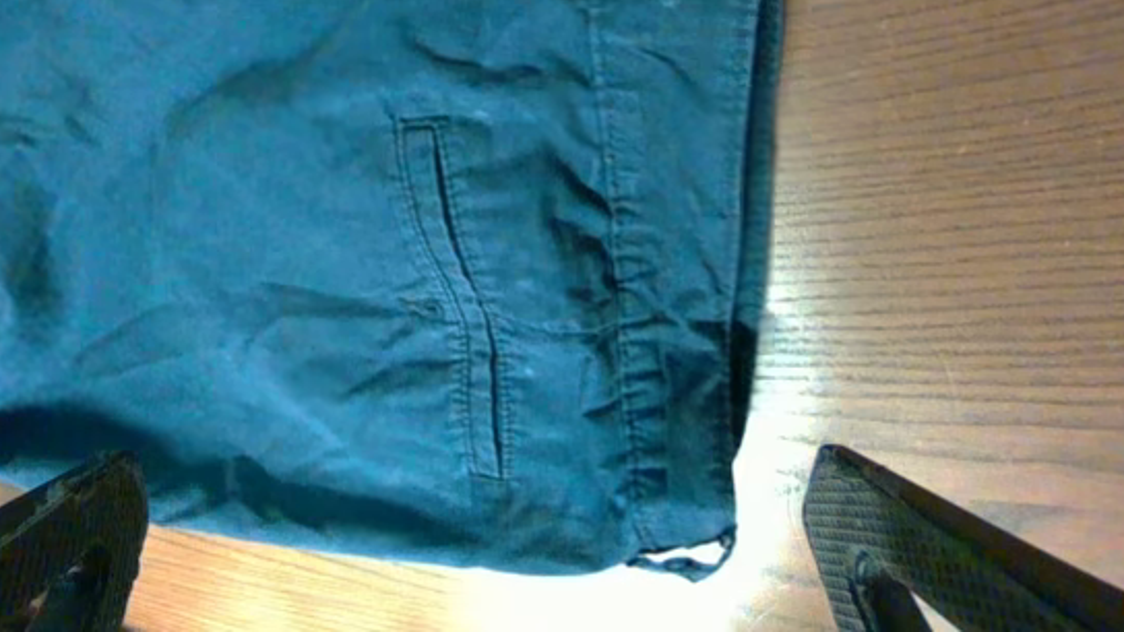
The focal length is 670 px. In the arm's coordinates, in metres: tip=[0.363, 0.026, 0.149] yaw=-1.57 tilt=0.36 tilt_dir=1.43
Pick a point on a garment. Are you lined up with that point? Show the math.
Garment: pixel (327, 195)
Where the gripper would land: (627, 216)
Offset right in the image ~ -0.109 m
Offset up in the image ~ -0.003 m
Image right, in the arm's axes = (cos(yaw), sin(yaw)) = (cos(-1.57), sin(-1.57)) = (0.001, -1.000)
Image up, in the arm's axes = (-sin(yaw), cos(yaw)) = (1.000, 0.001)
Move = offset right * image right + offset up * image up = -0.109 * (0.001, -1.000) + (-0.003) * (1.000, 0.001) = (-0.003, 0.109) m
Target = tip + move = (0.363, 0.026) + (-0.003, 0.109) = (0.360, 0.135) m
Distance to move = sqrt((-0.003)**2 + 0.109**2) = 0.109 m
Lined up (within 0.02 m)? 0.109 >= 0.02, so no
